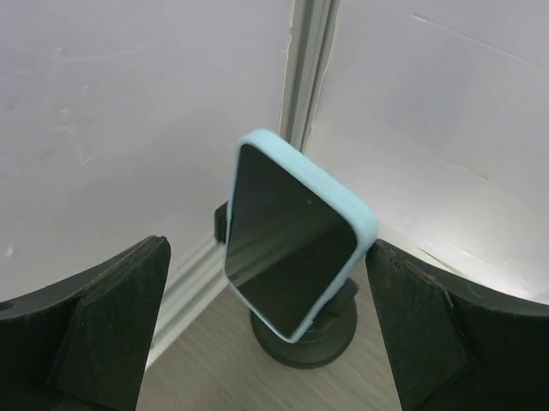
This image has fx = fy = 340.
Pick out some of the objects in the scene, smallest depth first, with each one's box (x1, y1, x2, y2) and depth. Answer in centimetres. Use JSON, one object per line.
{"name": "light blue framed tablet", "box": [224, 129, 378, 343], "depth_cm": 17.3}
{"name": "black round stand", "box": [250, 280, 358, 369], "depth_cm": 34.5}

